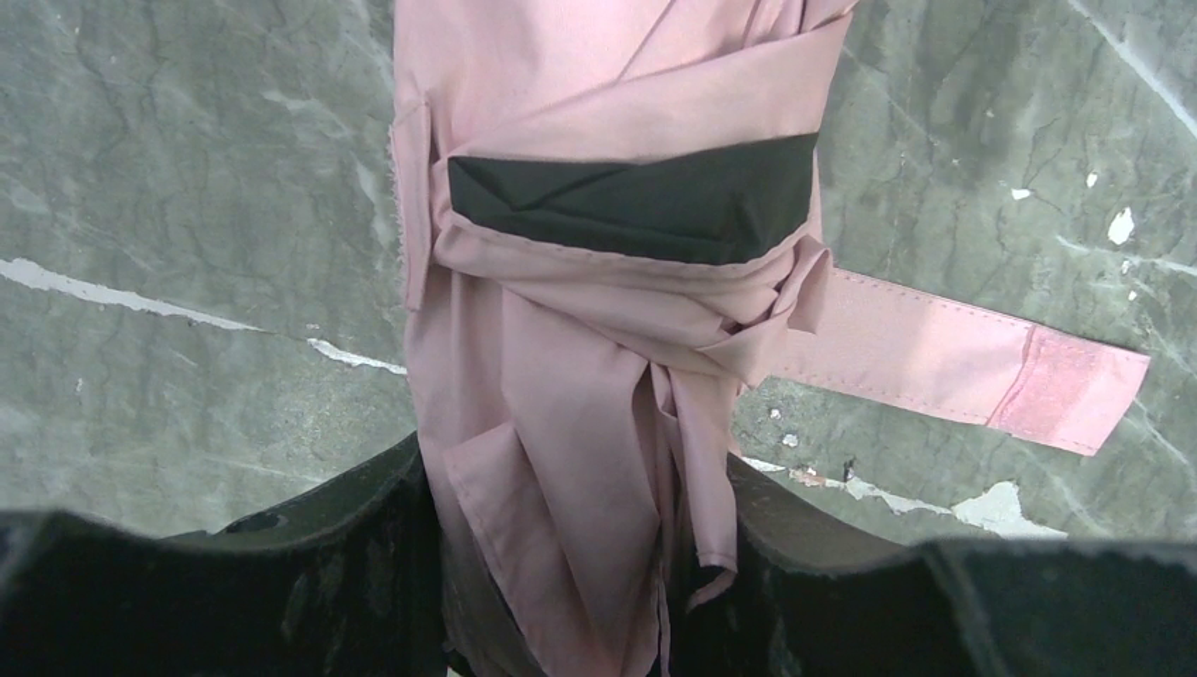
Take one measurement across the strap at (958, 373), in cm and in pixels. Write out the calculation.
True span ~ 3.1 cm
Endpoints: (946, 420), (976, 306)
Span in the image = sqrt((976 - 946)**2 + (420 - 306)**2) = 118 px
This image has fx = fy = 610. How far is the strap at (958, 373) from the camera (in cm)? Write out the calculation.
Distance = focal length * true span / span in the image = 610 * 3.1 / 118 = 16.0 cm
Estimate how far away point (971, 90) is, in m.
0.140
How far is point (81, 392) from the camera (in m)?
0.147
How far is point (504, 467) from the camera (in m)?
0.086
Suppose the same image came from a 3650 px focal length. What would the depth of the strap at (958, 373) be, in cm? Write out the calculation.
Distance = focal length * true span / span in the image = 3650 * 3.1 / 118 = 95.9 cm
